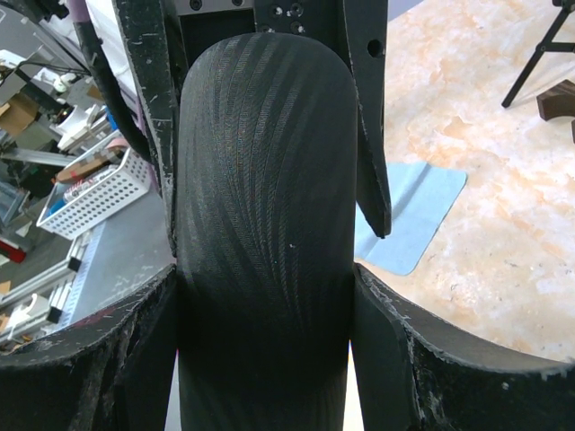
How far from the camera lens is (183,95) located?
125 mm

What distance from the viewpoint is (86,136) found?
1.308 meters

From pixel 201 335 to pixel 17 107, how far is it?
2.880 m

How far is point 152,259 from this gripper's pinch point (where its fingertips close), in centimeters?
57.3

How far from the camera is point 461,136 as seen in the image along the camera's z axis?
1.485 feet

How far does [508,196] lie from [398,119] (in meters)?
0.196

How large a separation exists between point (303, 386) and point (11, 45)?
0.886 metres

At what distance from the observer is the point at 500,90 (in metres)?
0.458

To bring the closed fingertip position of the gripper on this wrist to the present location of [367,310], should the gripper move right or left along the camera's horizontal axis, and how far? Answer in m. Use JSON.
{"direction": "right", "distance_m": 0.031}

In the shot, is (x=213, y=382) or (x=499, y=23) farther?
(x=499, y=23)

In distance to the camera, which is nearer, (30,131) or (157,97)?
(157,97)

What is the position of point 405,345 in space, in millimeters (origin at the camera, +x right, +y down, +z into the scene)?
(26, 29, 86)

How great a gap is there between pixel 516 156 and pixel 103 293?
67.5cm

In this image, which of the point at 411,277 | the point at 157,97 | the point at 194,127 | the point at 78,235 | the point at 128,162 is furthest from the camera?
the point at 78,235

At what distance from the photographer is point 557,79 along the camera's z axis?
0.423 meters

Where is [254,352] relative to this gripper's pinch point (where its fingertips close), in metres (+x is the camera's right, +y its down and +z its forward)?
(-0.003, 0.022, -0.027)

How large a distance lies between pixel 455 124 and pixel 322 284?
41.3cm

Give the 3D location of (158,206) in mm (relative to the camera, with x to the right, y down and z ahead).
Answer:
(-257, -17, 767)

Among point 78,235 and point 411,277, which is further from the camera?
point 78,235

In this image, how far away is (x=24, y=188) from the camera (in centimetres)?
337.0

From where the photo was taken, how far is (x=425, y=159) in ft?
1.519

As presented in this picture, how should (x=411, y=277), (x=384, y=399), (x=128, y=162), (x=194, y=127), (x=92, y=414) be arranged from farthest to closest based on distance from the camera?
(x=128, y=162)
(x=411, y=277)
(x=194, y=127)
(x=384, y=399)
(x=92, y=414)

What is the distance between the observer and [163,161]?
0.152 metres

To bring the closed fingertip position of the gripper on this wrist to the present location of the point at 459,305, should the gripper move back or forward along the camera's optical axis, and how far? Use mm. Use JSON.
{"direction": "forward", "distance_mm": 198}

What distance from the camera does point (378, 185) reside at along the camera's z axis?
0.152 m

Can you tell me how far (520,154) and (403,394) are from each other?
388 mm

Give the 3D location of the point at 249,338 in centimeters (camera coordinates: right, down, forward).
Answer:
(-1.2, 3.8, 12.1)
